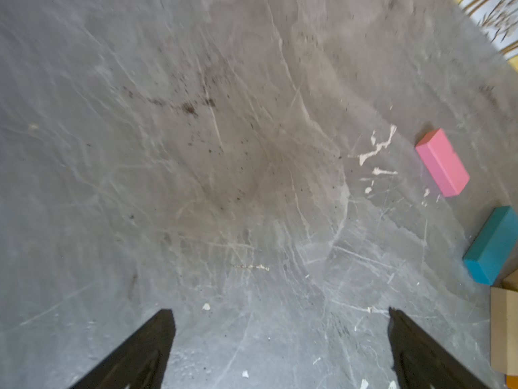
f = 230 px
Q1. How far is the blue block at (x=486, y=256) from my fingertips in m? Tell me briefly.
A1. Estimated at 0.250 metres.

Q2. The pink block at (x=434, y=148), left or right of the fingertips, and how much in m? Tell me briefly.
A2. Close to 0.154 metres to the right.

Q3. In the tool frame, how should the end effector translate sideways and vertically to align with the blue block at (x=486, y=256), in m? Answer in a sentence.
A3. It's 0.212 metres to the right and 0.067 metres down in the gripper's frame.

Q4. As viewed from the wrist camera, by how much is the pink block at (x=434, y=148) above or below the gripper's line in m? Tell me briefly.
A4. Around 0.027 metres up, I think.

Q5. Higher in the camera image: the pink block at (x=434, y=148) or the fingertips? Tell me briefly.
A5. The pink block at (x=434, y=148) is higher in the camera image.

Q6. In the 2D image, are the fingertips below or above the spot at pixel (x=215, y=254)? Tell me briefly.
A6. The fingertips appear below the spot at pixel (x=215, y=254) in the 2D image.

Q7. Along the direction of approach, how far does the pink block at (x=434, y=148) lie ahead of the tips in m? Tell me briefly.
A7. Approx. 0.153 metres.

